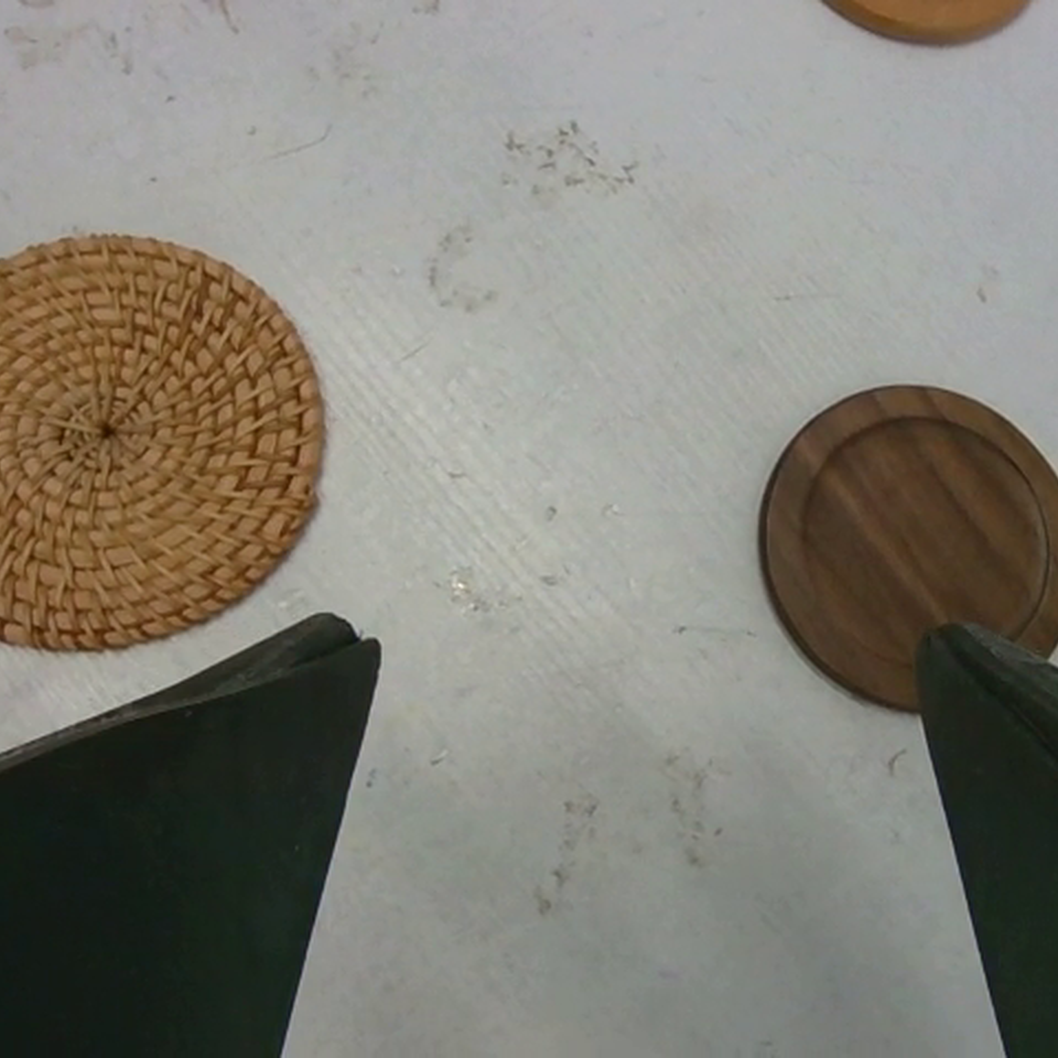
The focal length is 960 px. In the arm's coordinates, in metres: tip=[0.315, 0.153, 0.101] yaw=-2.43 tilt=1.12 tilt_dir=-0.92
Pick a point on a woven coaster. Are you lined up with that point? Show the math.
Woven coaster: pixel (91, 428)
Spot straight below the gripper: (593, 692)
Gap right in the picture ≈ -0.126 m
Gap up in the picture ≈ 0.062 m
Picture right, in the arm's axes = (cos(yaw), sin(yaw)) = (cos(-2.43), sin(-2.43)) = (-0.757, -0.653)
Picture up, in the arm's axes = (-sin(yaw), cos(yaw)) = (0.653, -0.757)
Move = gap right · picture right + gap up · picture up = -0.126 · (-0.757, -0.653) + 0.062 · (0.653, -0.757) = (0.136, 0.035) m
New position = tip + move = (0.315, 0.153) + (0.136, 0.035) = (0.451, 0.188) m
Distance to move = √(0.136² + 0.035²) = 0.140 m
Lined up (within 0.02 m)? 0.140 ≥ 0.02, so no
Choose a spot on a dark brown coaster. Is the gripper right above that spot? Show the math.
Dark brown coaster: pixel (922, 538)
Spot straight below the gripper: (593, 692)
Gap right in the picture ≈ 0.088 m
Gap up in the picture ≈ 0.042 m
Picture right, in the arm's axes = (cos(yaw), sin(yaw)) = (cos(-2.43), sin(-2.43)) = (-0.757, -0.653)
Picture up, in the arm's axes = (-sin(yaw), cos(yaw)) = (0.653, -0.757)
Move = gap right · picture right + gap up · picture up = 0.088 · (-0.757, -0.653) + 0.042 · (0.653, -0.757) = (-0.039, -0.089) m
New position = tip + move = (0.315, 0.153) + (-0.039, -0.089) = (0.276, 0.064) m
Distance to move = √((-0.039)² + (-0.089)²) = 0.097 m
Lined up (within 0.02 m)? 0.097 ≥ 0.02, so no
